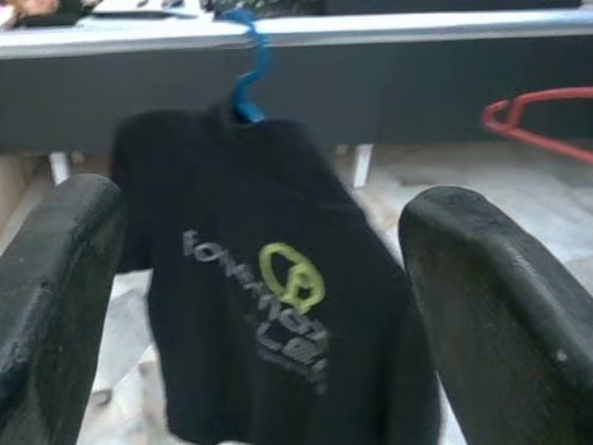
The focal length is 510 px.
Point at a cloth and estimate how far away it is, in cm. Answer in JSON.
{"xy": [287, 323], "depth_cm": 45.6}
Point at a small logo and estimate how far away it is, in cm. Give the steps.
Location: (303, 290)
Edge pixels: (263, 248), (319, 303)
Span in the image = sqrt((319 - 263)^2 + (303 - 248)^2) = 78 px
Real span: about 6.4 cm
Depth = focal length * real span / span in the image = 510 * 6.4 / 78 = 41.8 cm
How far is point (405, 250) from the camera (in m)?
0.106
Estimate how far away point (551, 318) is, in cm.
6.3
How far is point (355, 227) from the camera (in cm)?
36.3
